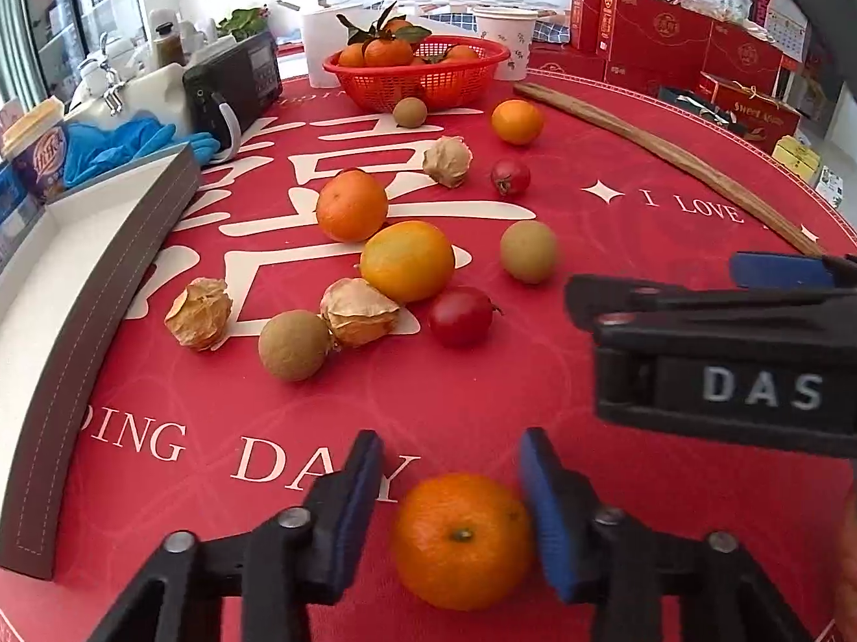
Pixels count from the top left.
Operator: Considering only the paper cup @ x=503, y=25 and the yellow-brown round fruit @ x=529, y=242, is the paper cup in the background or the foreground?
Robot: The background.
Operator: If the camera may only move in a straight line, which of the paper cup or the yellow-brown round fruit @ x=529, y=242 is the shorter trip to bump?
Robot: The yellow-brown round fruit.
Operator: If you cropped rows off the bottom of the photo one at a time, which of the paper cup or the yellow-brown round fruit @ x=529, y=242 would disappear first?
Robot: The yellow-brown round fruit.
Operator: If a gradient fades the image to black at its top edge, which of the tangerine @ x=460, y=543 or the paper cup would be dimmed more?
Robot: The paper cup.
